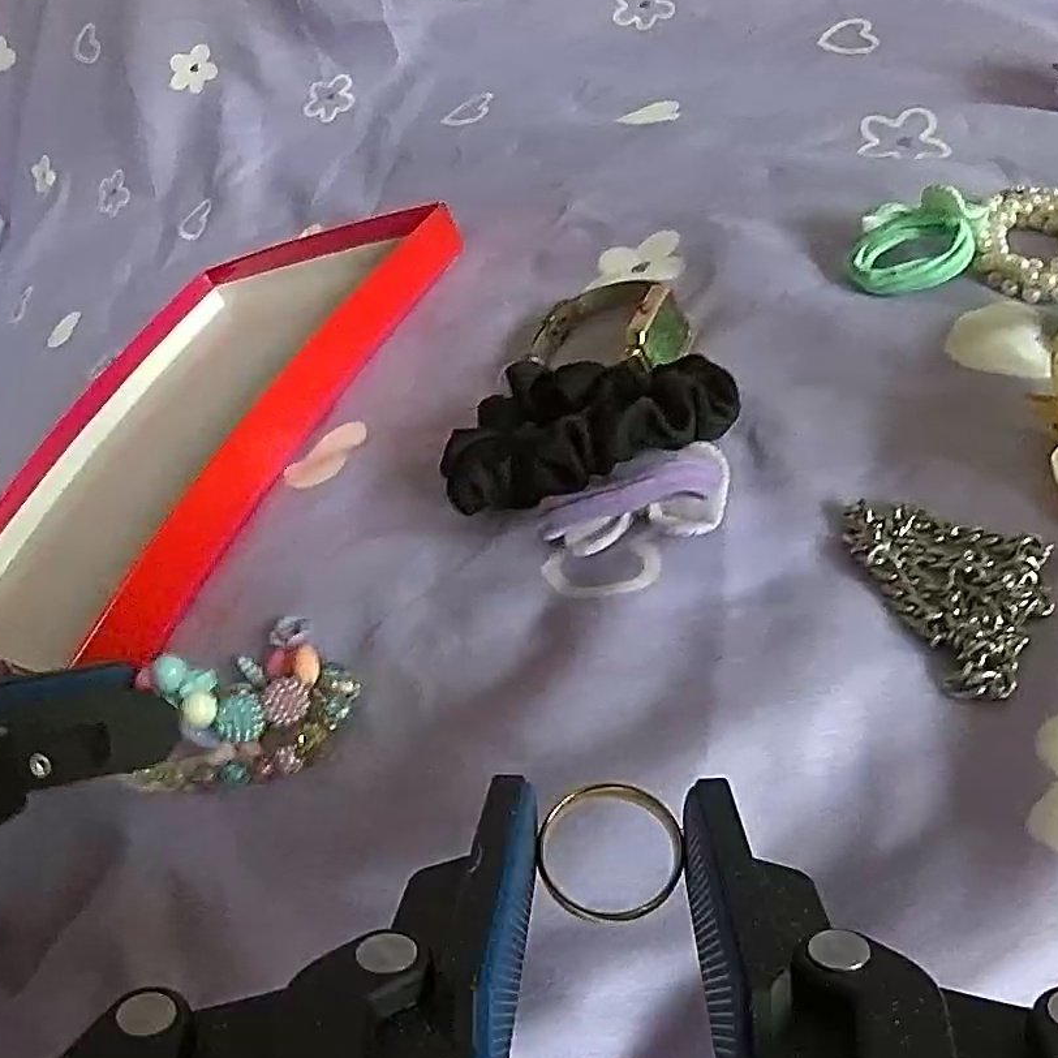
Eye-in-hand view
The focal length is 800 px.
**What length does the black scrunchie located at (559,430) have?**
8.6 cm.

